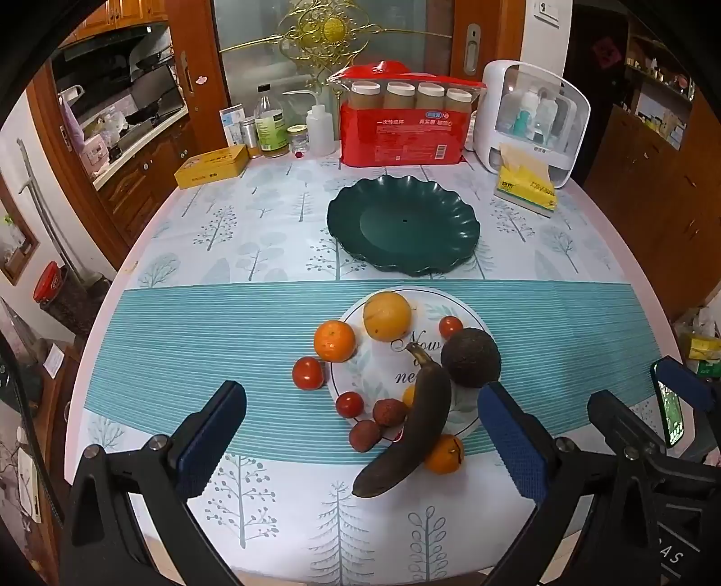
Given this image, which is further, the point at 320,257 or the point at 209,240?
the point at 209,240

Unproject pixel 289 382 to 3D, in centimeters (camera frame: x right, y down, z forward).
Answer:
(-7.6, 8.5, 29.2)

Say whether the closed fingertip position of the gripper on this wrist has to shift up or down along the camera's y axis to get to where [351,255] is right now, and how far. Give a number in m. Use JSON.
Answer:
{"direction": "up", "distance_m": 0.102}

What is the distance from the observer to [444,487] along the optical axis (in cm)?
22.2

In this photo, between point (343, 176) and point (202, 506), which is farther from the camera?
point (343, 176)

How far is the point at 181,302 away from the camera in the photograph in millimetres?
357

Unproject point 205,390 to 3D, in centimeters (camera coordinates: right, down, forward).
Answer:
(-18.2, 10.0, 28.3)

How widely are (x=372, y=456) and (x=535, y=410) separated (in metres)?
0.195

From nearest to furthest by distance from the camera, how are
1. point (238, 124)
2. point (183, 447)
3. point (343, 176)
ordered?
point (183, 447) < point (343, 176) < point (238, 124)

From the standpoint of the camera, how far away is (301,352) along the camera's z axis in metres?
0.313

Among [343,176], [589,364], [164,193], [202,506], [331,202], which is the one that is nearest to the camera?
[202,506]

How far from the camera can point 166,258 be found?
41.5 cm

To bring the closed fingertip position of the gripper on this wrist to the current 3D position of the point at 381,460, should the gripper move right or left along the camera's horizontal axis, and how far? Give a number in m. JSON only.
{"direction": "right", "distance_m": 0.021}

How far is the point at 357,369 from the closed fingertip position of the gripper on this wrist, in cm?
17.4

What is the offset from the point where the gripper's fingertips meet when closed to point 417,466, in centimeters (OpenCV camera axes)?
(5.2, 10.9, 8.4)

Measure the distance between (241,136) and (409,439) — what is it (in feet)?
2.560

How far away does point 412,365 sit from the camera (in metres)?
0.301

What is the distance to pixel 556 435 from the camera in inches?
9.36

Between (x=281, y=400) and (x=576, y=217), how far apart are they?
2.291 feet

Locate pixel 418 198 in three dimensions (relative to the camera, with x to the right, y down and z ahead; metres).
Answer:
(0.107, -0.194, 0.466)

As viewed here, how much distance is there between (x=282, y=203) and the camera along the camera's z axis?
1.584 feet

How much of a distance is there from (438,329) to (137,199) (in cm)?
163.3

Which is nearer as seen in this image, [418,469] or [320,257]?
[418,469]

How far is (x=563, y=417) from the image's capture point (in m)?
0.249

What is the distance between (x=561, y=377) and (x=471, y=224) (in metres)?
0.268

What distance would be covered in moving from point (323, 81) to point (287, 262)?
55.8 cm

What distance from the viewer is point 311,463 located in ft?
0.792
